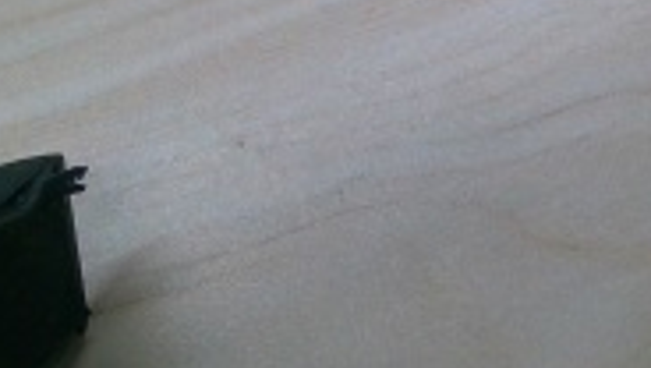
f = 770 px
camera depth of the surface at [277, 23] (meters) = 0.117
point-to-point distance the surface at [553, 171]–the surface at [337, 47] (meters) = 0.036
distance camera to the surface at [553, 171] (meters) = 0.104
